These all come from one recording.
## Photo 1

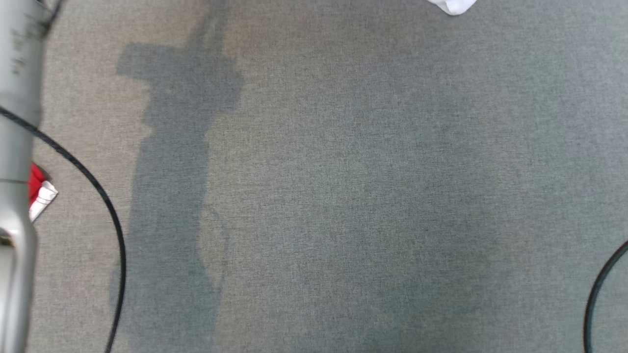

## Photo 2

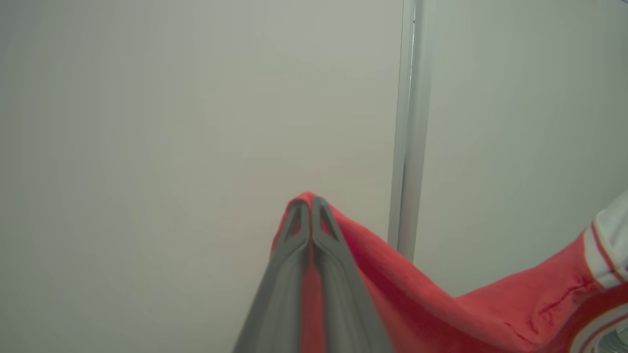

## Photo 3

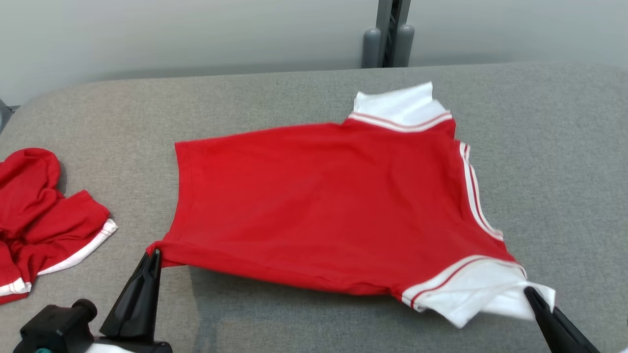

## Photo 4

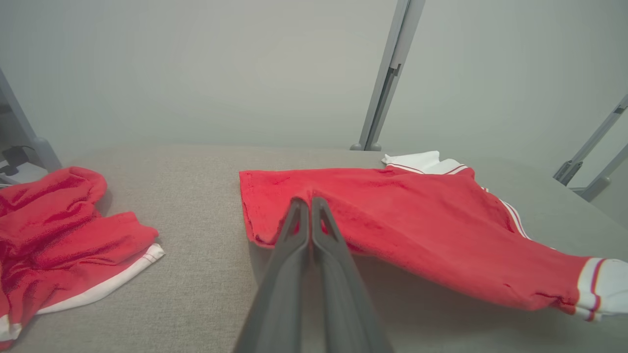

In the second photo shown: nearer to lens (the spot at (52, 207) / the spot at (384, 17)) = spot at (52, 207)
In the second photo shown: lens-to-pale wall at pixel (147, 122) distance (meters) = 0.345
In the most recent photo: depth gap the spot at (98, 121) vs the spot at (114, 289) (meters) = 0.416
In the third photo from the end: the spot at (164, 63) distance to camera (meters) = 0.338
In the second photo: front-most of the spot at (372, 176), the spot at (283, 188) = spot at (283, 188)
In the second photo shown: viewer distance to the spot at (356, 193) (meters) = 0.493
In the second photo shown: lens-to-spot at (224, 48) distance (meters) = 0.361
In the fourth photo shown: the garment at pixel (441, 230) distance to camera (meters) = 0.342
